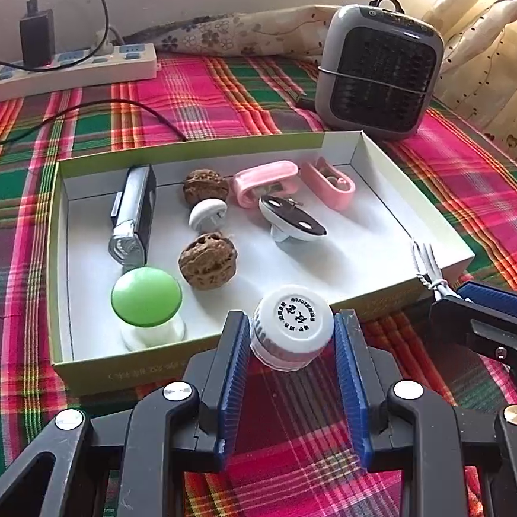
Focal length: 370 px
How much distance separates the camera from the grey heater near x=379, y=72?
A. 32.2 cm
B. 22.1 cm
A

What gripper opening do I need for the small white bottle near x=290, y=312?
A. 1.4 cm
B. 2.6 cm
B

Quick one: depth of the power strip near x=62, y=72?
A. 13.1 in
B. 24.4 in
A

